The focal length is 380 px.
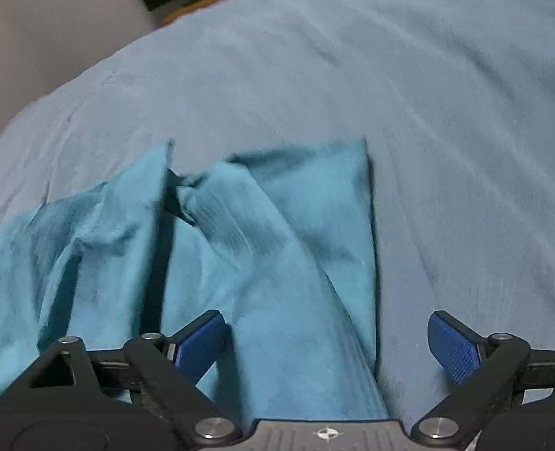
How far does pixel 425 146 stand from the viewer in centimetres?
22.0

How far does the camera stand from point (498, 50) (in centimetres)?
23.4

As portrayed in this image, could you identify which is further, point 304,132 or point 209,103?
point 209,103

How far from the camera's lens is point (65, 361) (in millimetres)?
80

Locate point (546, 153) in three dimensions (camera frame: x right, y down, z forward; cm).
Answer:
(15.4, -4.3, 18.0)

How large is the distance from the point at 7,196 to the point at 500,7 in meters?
0.708

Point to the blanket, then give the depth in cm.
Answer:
[504, 150], 19.4 cm

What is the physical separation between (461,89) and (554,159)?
8.6 cm

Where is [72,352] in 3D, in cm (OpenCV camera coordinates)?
(-5.0, 3.0, 7.9)

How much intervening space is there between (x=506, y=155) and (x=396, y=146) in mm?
69

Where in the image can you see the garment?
(232, 257)

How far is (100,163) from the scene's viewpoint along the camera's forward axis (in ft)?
1.299

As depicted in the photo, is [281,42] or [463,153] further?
[281,42]

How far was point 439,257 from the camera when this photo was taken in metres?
0.184

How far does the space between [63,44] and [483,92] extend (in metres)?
2.549

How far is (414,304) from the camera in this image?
6.64 inches

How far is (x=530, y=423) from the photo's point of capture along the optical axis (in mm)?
48

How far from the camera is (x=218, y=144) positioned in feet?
0.990

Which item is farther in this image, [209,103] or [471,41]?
[209,103]
